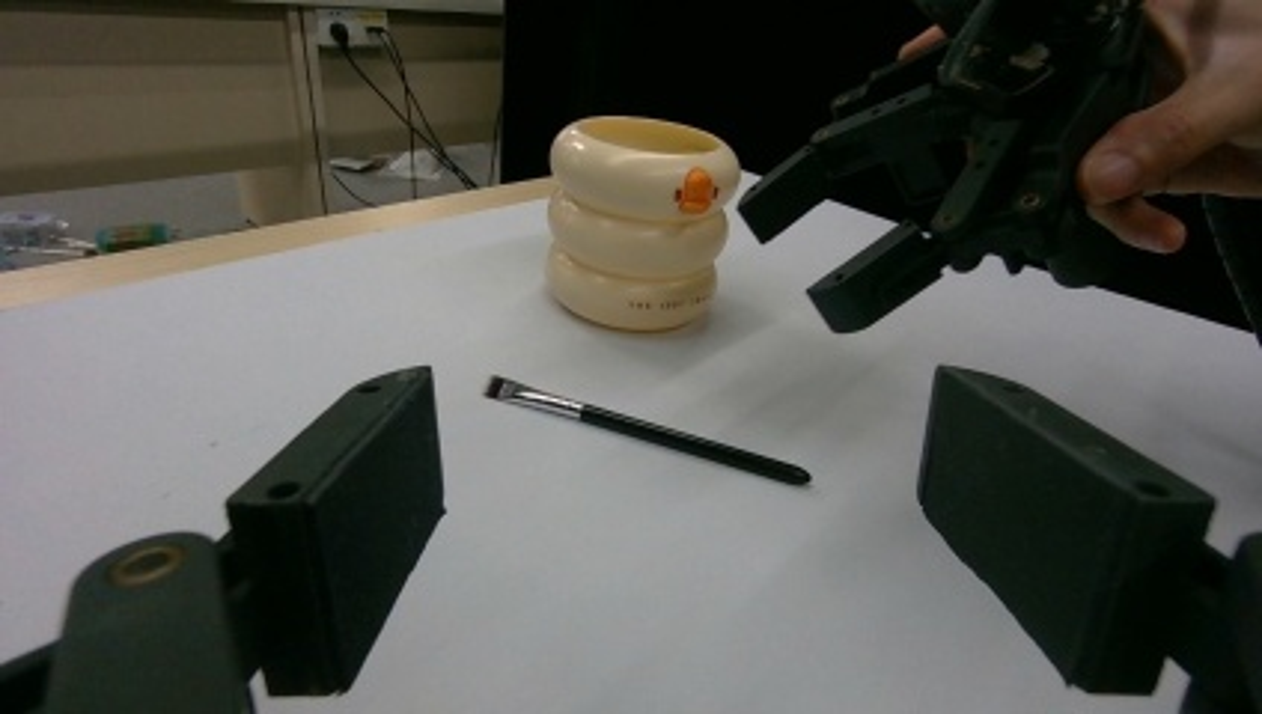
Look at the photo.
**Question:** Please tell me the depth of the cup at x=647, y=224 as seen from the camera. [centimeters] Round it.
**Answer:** 33 centimeters

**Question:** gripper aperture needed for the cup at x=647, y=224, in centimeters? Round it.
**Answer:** 10 centimeters

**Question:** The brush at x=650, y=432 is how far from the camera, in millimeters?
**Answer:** 288 millimeters

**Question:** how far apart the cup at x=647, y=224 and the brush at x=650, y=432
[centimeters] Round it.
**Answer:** 11 centimeters

